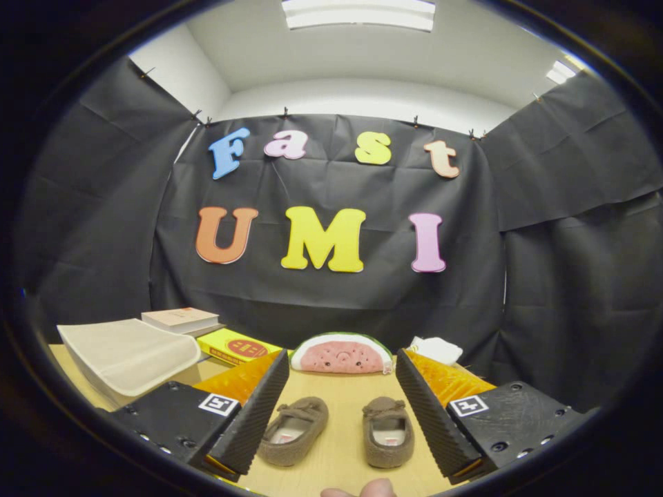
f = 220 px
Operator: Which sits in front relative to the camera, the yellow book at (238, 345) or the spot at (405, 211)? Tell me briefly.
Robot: the yellow book at (238, 345)
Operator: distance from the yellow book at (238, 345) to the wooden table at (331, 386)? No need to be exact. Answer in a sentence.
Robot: My estimate is 0.32 metres.
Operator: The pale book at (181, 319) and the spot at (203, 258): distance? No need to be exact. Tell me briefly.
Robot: Best guess: 0.45 metres.
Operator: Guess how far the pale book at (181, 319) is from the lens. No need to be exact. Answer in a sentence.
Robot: It's roughly 0.60 metres from the lens.
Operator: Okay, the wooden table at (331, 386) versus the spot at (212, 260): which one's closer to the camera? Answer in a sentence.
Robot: It's the wooden table at (331, 386).
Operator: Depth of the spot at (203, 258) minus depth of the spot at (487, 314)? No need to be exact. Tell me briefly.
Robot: About 0.17 metres.
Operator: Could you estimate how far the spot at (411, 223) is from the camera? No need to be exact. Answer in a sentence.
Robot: The spot at (411, 223) sits about 0.96 metres away.
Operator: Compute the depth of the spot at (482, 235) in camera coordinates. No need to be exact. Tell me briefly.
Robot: About 0.90 metres.
